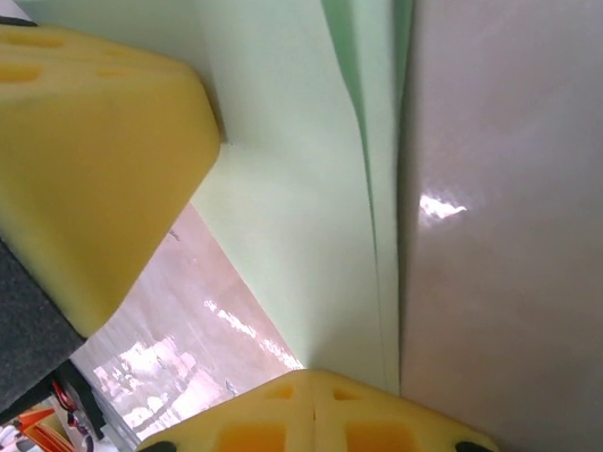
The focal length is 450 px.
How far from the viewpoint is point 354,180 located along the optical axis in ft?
0.200

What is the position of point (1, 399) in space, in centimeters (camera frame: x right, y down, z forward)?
(-3.5, 2.0, 5.3)

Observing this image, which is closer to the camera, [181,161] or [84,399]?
[181,161]

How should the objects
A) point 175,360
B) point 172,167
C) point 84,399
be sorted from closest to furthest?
point 172,167
point 175,360
point 84,399

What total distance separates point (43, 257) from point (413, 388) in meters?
0.056

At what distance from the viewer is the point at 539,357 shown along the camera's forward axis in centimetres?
5.2

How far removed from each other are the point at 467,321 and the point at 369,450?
0.029 m

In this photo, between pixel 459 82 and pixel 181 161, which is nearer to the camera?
pixel 459 82

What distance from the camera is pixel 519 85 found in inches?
1.63

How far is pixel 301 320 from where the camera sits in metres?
0.086

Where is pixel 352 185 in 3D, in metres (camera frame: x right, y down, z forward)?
(0.007, -0.006, 0.062)

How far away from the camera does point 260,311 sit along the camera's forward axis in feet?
0.323

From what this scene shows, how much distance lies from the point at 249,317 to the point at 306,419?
0.037 meters

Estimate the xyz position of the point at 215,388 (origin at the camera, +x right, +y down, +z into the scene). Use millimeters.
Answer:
(-27, 52, 143)

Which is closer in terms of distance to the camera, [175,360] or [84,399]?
[175,360]

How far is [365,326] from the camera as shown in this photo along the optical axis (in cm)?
7.3

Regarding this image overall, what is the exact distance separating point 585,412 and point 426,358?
0.83 inches

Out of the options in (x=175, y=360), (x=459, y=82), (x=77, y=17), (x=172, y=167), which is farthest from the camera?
(x=175, y=360)

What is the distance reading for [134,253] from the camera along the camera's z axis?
6.0 centimetres

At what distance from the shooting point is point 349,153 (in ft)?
0.195

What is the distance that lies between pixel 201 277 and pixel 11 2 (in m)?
0.099

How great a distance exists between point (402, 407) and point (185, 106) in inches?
2.35

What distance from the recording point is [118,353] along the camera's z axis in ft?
0.748
